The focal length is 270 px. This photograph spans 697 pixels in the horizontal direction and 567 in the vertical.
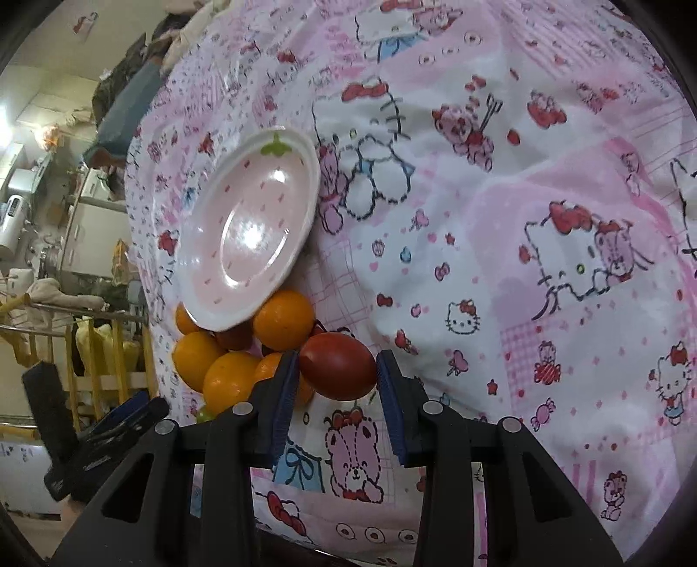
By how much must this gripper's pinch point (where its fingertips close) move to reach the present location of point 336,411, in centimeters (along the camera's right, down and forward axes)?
(-0.2, 4.1, 3.2)

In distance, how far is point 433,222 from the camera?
140mm

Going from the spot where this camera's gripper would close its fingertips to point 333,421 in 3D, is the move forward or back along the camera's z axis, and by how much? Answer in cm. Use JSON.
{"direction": "forward", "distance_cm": 3.1}

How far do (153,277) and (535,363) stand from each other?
1.482ft

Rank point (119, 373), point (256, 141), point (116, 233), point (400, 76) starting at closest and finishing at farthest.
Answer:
1. point (400, 76)
2. point (256, 141)
3. point (119, 373)
4. point (116, 233)

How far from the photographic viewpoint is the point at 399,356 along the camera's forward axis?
140 mm

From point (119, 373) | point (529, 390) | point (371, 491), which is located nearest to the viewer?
point (529, 390)

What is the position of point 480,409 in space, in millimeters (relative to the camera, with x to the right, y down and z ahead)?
(67, 55, 104)

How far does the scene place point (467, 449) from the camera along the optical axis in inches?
2.18

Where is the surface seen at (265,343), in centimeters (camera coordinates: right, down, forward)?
(-5.0, 3.6, 17.9)

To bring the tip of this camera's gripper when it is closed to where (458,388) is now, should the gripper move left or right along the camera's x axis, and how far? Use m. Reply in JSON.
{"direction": "right", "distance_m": 0.057}

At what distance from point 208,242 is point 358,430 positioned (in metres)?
0.25

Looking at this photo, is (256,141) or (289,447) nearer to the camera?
(289,447)

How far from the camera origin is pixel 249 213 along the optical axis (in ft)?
0.84

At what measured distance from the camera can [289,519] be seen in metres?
0.15

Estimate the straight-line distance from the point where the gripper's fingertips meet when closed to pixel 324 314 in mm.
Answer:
57

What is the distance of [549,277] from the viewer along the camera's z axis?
0.10 m

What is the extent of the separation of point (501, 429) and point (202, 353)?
0.23m

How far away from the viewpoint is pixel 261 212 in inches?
9.63

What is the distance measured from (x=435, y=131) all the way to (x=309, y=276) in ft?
0.44

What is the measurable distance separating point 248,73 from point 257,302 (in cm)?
39.4

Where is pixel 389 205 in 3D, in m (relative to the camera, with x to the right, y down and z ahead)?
(0.031, -0.051, 0.156)

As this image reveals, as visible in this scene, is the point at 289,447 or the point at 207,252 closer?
the point at 289,447

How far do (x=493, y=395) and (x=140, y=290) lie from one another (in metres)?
2.10

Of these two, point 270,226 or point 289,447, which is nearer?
point 289,447

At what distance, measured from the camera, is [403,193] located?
152mm

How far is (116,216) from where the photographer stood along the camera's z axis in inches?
73.47
